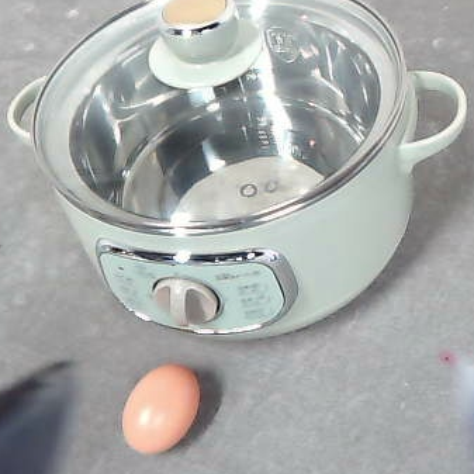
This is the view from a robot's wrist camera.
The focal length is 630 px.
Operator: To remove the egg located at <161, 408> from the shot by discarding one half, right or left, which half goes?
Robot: Left
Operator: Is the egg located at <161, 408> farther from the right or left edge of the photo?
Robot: Right
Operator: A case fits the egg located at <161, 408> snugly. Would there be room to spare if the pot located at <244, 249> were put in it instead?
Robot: No
